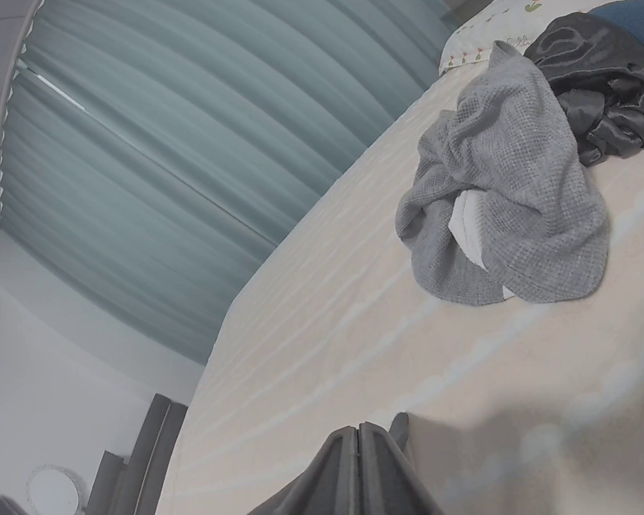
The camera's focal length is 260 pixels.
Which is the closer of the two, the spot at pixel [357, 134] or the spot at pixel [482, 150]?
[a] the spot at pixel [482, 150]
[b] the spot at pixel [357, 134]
a

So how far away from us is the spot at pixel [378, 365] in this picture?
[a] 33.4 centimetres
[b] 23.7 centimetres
b

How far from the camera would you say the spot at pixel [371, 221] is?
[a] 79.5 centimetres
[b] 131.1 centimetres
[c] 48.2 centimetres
c

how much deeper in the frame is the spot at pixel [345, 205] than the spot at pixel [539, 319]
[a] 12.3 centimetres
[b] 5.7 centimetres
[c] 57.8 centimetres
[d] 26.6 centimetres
c

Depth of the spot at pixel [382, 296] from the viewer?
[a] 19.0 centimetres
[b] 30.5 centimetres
b

